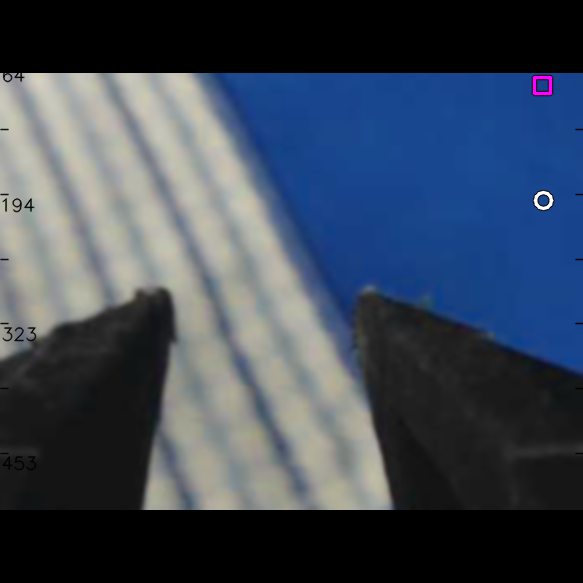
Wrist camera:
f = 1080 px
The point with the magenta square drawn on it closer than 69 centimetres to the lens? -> Yes
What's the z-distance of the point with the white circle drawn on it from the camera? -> Around 32.8 centimetres
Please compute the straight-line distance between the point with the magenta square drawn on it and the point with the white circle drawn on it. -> Around 4.4 centimetres
